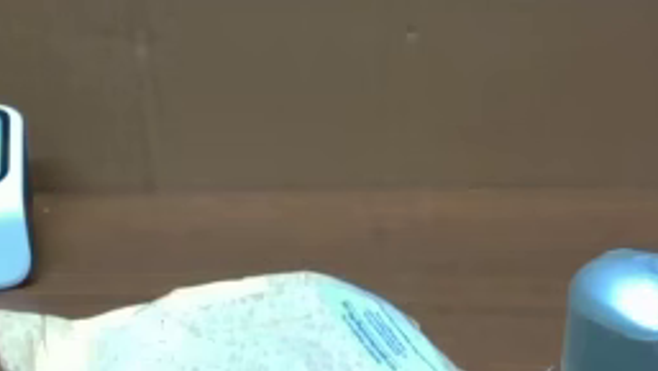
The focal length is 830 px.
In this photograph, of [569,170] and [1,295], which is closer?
[1,295]

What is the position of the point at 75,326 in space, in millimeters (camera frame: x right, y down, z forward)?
(-120, 67, 379)

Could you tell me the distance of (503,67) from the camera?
1.948 ft

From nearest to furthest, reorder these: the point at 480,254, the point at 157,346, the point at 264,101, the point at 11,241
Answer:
the point at 157,346 < the point at 11,241 < the point at 480,254 < the point at 264,101

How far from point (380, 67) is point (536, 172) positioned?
134 millimetres

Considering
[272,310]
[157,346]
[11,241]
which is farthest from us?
[11,241]

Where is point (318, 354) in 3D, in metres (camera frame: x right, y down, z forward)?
(-0.005, 0.075, 0.368)

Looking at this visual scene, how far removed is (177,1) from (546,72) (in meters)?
0.26

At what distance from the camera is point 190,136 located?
624 mm

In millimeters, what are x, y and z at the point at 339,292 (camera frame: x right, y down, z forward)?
(4, 52, 408)

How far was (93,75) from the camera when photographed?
0.61 meters

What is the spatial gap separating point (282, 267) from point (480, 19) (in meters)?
0.21

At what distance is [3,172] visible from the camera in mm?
504

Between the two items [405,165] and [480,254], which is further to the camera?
[405,165]

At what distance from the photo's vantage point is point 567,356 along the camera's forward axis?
191 millimetres

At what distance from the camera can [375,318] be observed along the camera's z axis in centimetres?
39.8

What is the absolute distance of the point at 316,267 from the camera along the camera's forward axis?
52.3cm

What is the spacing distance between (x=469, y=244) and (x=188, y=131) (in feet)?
0.72

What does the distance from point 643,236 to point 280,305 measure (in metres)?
0.27

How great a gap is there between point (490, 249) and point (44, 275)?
0.28 m

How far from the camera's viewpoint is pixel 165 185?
0.64 m

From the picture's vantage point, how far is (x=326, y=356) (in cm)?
36.8

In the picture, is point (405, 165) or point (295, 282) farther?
point (405, 165)
